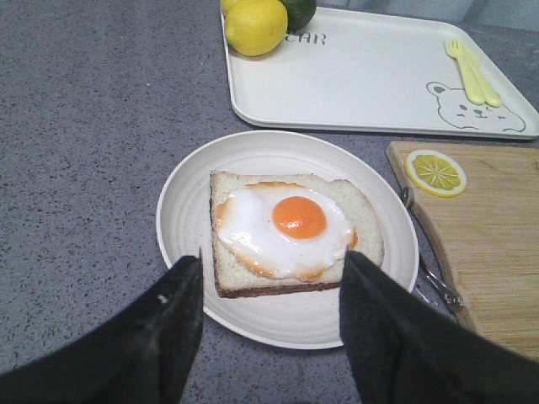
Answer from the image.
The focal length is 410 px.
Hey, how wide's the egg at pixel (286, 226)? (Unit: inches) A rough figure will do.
Roughly 4 inches
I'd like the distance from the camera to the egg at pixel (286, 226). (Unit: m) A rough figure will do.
Roughly 0.31 meters
